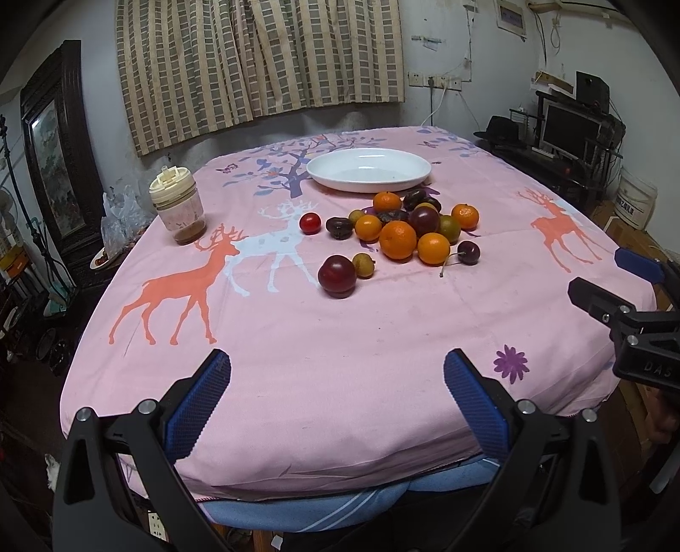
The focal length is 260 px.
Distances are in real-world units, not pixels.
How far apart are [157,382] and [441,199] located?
495mm

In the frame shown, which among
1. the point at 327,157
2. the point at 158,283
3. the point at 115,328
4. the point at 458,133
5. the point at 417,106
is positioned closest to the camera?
the point at 115,328

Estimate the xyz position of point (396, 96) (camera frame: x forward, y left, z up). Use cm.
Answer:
(102.6, -29.3, 89.7)

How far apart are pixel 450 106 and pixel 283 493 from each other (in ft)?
5.618

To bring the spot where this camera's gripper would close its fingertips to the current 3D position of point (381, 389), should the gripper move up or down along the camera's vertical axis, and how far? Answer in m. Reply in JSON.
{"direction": "down", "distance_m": 0.049}

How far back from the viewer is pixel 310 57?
878mm

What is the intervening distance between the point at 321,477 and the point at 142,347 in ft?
0.781

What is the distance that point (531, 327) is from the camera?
196 mm

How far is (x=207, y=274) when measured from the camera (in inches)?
12.81

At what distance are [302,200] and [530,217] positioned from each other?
41.7 centimetres

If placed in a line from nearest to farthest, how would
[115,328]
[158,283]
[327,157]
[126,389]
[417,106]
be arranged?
[126,389]
[115,328]
[158,283]
[327,157]
[417,106]

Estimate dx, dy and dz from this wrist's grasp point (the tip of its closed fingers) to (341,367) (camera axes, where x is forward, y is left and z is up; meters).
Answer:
(0.075, -0.004, -0.037)

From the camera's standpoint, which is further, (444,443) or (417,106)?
(417,106)

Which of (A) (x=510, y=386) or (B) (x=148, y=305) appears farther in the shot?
(B) (x=148, y=305)

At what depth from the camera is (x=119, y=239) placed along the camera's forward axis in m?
0.939

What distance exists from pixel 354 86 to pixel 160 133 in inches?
38.73

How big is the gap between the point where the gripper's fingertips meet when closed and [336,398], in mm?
77

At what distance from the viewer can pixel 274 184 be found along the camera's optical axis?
21.20 inches

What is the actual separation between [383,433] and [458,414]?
58 millimetres

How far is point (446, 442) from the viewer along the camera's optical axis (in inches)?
6.34

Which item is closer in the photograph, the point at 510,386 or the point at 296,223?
the point at 510,386

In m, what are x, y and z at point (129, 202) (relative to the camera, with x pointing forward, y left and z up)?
(1.002, 1.073, 0.402)

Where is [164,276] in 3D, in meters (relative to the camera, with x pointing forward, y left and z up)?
(0.332, 0.257, 0.004)

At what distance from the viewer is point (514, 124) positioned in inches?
39.46

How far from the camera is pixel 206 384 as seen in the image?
0.084 m

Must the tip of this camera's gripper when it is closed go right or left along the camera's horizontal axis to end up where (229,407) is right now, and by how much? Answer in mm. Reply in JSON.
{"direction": "left", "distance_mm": 87}

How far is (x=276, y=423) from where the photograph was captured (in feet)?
0.562
